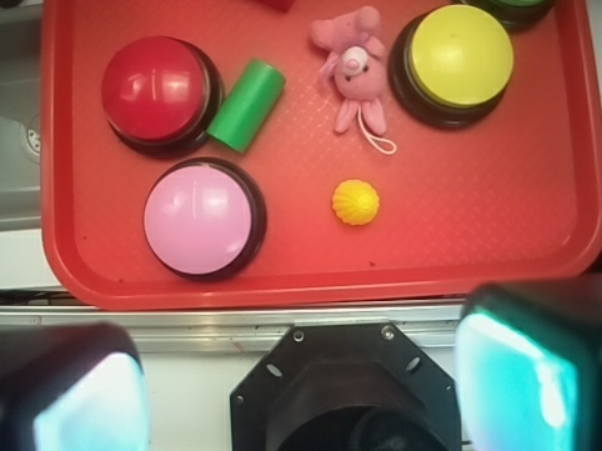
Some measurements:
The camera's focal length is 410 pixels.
true distance the yellow corn cob seen at (356, 201) to the pink bunny seen at (352, 73): 8.7 centimetres
the red tray seen at (548, 210) camera distance: 30.3 centimetres
line length the surface at (600, 229) to the yellow button seen at (460, 55): 16.4 centimetres
point-to-point distance the surface at (262, 251)–the surface at (305, 219): 3.9 centimetres
estimated 3D distance, the red tray seen at (548, 210) to the surface at (472, 195): 6.1 centimetres
